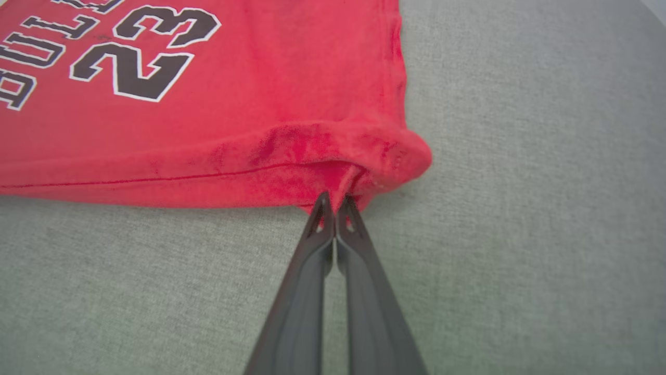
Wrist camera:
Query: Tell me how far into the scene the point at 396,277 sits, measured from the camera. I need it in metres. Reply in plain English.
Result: Roughly 0.121 m.
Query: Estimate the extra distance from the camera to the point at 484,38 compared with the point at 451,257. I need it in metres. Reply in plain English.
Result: I'd say 0.061 m.
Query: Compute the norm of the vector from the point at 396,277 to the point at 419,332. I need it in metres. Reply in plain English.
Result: Somewhere around 0.025 m.
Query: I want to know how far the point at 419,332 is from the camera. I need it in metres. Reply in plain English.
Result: That's 0.114 m.
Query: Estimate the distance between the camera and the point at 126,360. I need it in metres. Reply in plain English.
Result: Depth: 0.113 m.
